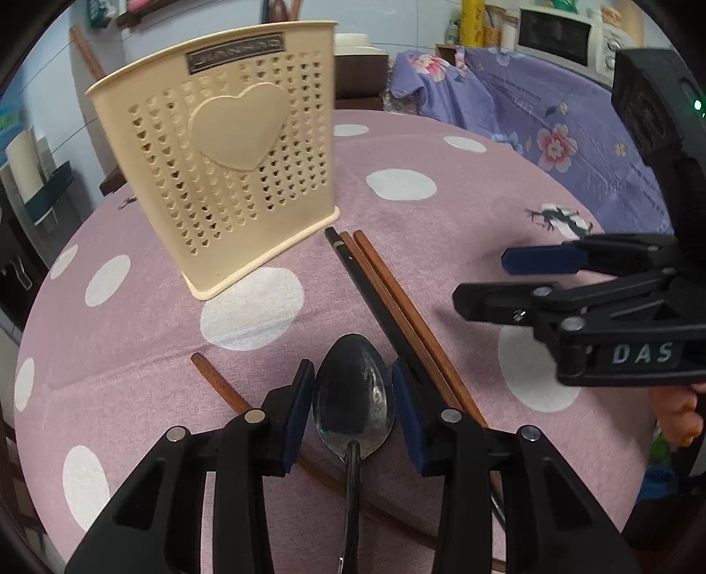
the cream utensil holder at (221, 168) to the spoon at (354, 393) straight line: 5 in
point-to-point distance the pink dotted table at (441, 229)–the point at (165, 112): 8 in
the point at (583, 269) camera range: 5 in
the point at (583, 269)–the point at (320, 74) distance: 8 in
farther from viewpoint the pink dotted table at (441, 229) vs the cream utensil holder at (221, 168): The pink dotted table
